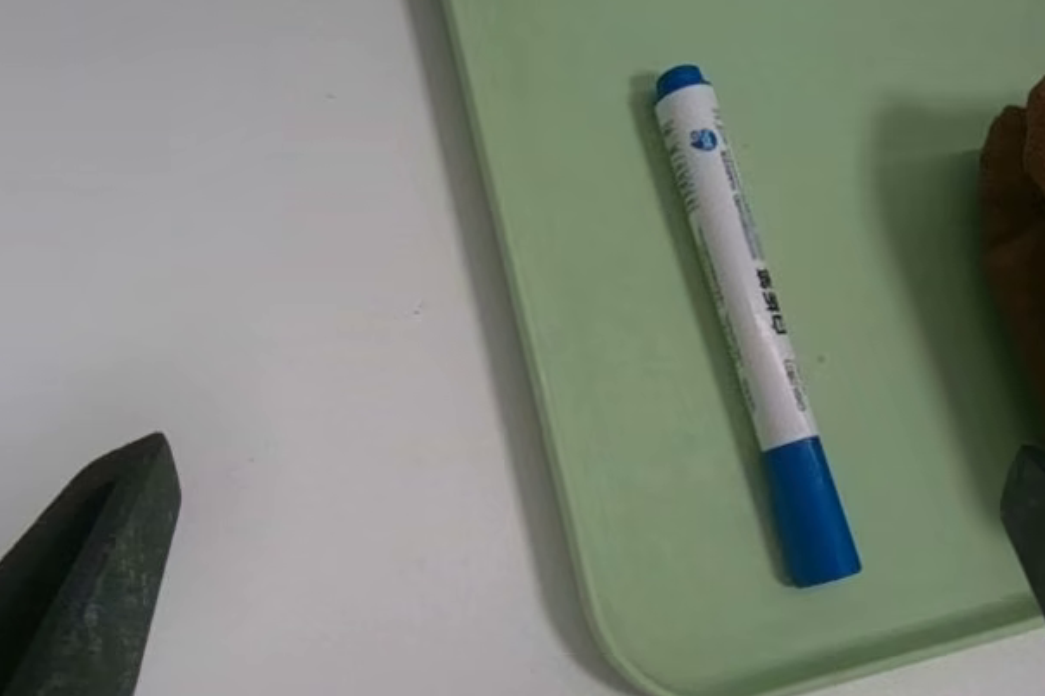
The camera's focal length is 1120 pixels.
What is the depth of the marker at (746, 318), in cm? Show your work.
Physical span: about 14.3 cm
Opposite edges: (669, 70), (828, 581)
Apparent span = sqrt((828 - 669)^2 + (581 - 70)^2) = 535 px
Distance from the camera = focal length * physical span / apparent span = 1120 * 14.3 / 535 = 29.9 cm
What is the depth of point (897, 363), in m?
0.318
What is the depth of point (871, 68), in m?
0.333
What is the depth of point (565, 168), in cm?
30.2
